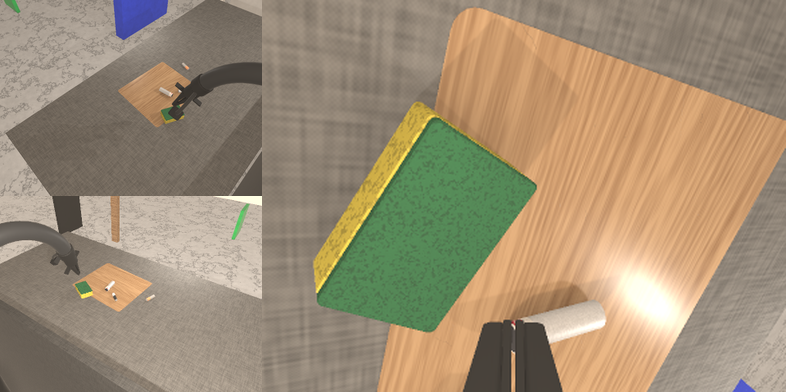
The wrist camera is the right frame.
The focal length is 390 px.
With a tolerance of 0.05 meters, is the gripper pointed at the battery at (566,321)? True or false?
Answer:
false
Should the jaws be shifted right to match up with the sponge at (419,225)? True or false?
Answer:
false
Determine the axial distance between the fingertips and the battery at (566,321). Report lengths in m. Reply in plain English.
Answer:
Roughly 0.115 meters.
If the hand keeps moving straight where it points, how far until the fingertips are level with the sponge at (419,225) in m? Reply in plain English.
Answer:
Around 0.065 meters forward.
